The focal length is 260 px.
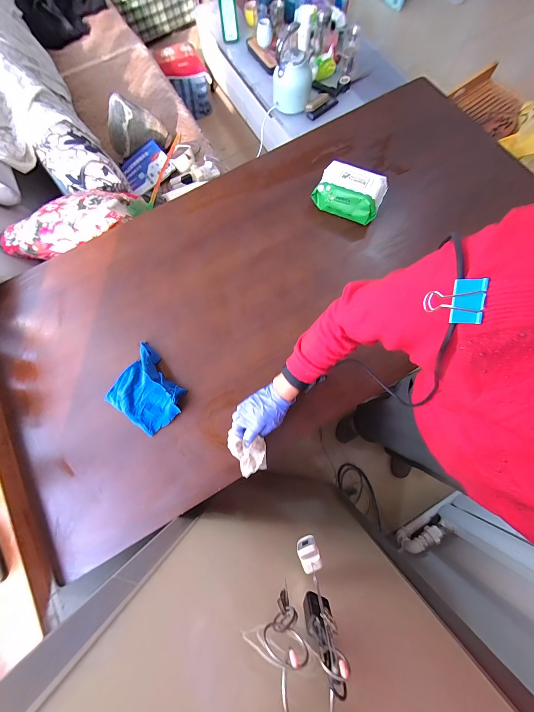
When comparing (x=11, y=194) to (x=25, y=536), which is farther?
(x=11, y=194)

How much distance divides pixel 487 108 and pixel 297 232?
1.055 meters

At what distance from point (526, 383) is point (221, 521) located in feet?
1.962

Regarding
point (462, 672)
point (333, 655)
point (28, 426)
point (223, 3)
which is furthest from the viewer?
point (223, 3)

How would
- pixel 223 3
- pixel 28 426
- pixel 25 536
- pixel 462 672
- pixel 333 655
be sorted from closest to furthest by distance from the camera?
pixel 333 655
pixel 462 672
pixel 25 536
pixel 28 426
pixel 223 3

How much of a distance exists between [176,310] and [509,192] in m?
1.045

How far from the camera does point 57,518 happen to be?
0.588 m

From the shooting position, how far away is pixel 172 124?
1.438m

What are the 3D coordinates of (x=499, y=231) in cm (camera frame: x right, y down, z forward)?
(17.0, -9.1, 19.1)

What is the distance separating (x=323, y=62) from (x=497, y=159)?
113.4 cm

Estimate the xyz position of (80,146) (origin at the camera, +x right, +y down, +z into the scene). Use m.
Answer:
(-0.620, -0.696, 0.864)

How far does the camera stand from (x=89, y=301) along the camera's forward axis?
71.3cm

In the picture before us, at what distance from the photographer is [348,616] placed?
34.5 centimetres

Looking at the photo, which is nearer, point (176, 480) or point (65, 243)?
point (176, 480)

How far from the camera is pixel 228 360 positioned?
2.133ft

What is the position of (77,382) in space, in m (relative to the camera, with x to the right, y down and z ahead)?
(-0.467, 0.066, 0.643)

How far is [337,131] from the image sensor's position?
0.820 metres

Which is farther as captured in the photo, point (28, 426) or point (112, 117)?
point (112, 117)

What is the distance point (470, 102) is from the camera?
3.405 ft

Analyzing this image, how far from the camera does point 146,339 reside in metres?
0.679

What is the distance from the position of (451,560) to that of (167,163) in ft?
6.402

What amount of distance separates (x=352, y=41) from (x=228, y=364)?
5.956 ft

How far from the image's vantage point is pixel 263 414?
21.10 inches
